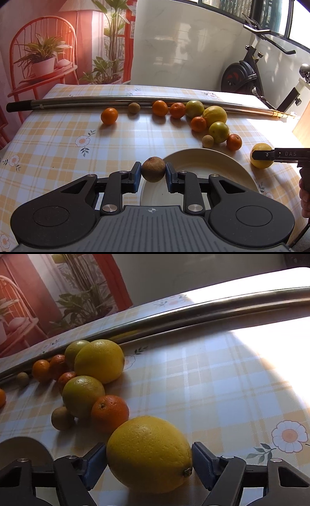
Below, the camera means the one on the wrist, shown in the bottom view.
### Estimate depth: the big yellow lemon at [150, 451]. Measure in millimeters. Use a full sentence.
The big yellow lemon at [150, 451] appears at a camera distance of 115 millimeters.

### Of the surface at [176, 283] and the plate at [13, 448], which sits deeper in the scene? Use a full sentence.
Comparing the surface at [176, 283] with the plate at [13, 448], the object at greater depth is the surface at [176, 283].

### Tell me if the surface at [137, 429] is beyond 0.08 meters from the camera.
Yes.

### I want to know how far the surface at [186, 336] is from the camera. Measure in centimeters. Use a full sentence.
Relative to the camera, the surface at [186, 336] sits at a depth of 29.3 centimeters.

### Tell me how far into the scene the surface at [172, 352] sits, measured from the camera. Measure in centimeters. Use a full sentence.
In camera coordinates, the surface at [172, 352] has a depth of 27.7 centimeters.

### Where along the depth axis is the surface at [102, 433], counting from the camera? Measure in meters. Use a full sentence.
The surface at [102, 433] lies at roughly 0.220 meters from the camera.

